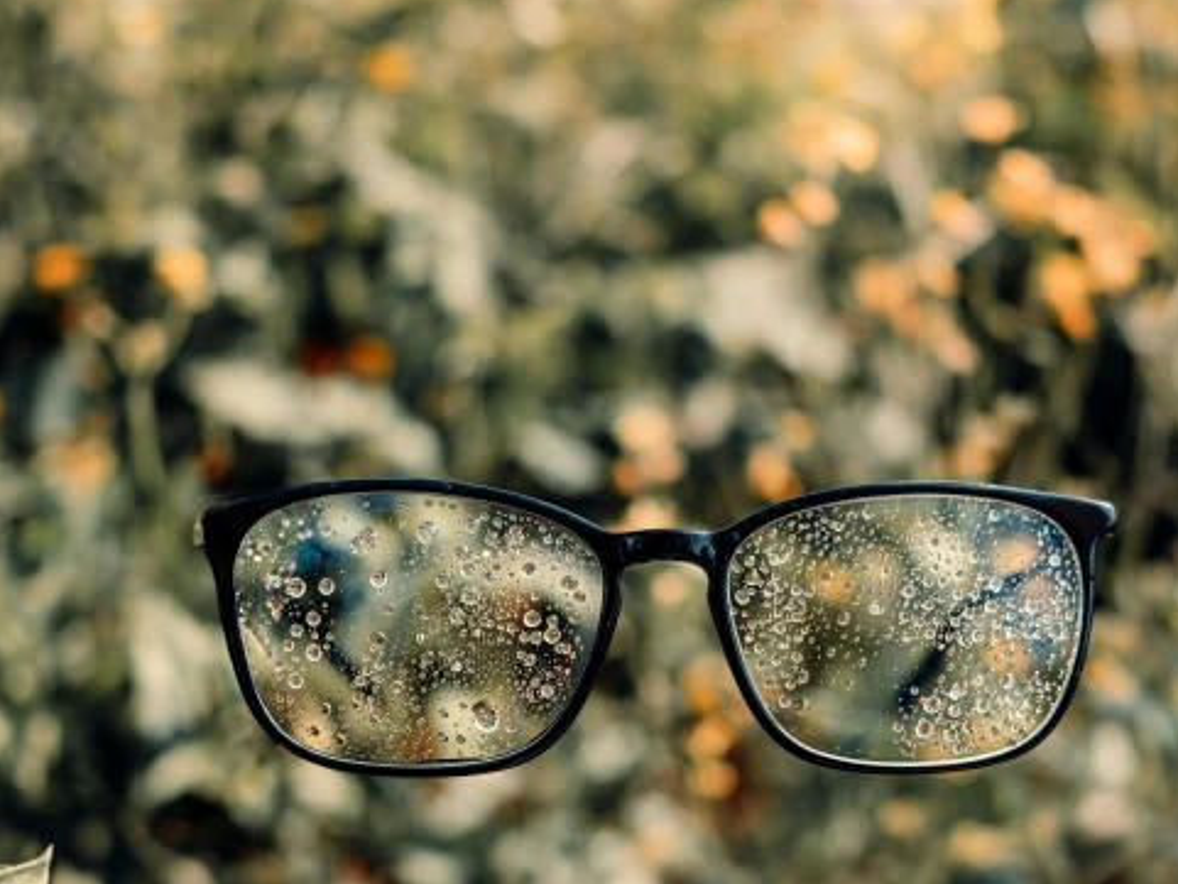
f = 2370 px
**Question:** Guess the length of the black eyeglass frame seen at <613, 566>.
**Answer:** Roughly 13.1 centimetres.

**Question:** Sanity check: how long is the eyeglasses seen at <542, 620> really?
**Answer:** Roughly 13.1 centimetres.

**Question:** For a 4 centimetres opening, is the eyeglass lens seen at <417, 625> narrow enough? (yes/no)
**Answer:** No.

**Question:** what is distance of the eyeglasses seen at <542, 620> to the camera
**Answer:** Roughly 36.1 centimetres.

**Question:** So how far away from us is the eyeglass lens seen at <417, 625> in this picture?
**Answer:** Roughly 35.8 centimetres.

